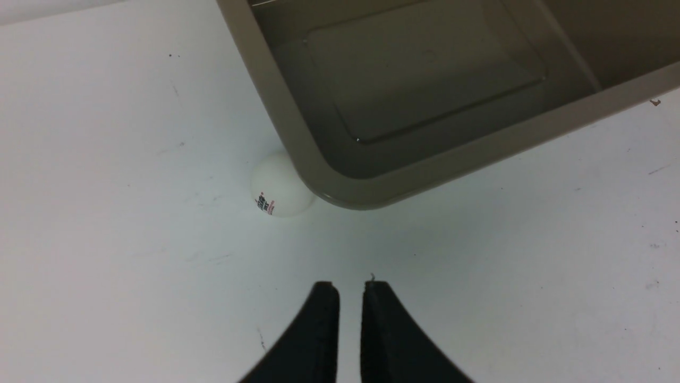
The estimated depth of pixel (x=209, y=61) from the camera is 33.9 cm.
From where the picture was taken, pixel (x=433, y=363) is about 8.0 cm away.
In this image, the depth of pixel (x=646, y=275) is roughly 33.3 cm.
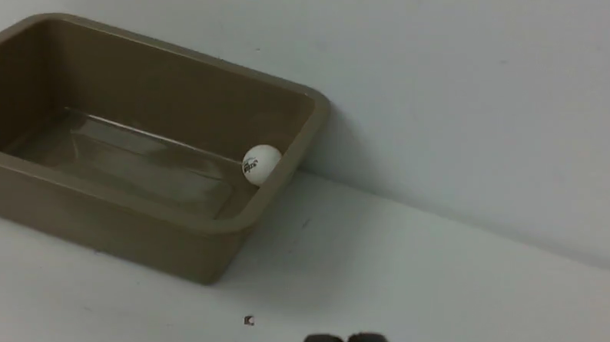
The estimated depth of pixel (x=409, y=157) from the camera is 54.6 cm.
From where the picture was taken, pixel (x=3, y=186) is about 45.9 cm away.
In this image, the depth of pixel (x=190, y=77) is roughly 54.1 cm.
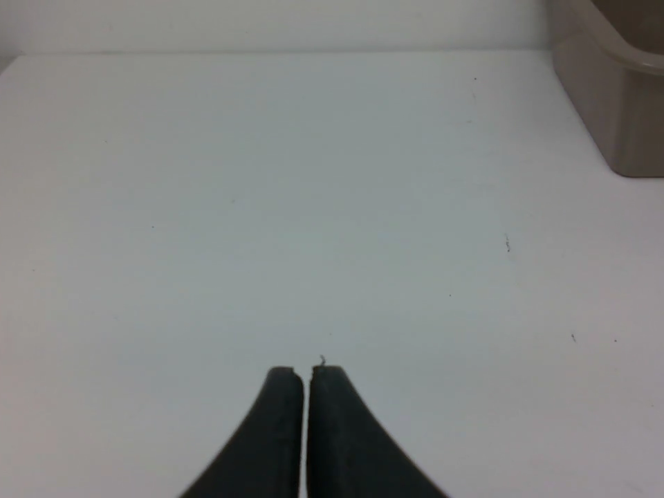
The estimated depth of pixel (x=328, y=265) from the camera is 34.2 cm.
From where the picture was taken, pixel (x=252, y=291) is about 32.6 cm away.
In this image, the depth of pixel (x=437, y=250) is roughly 35.4 cm.
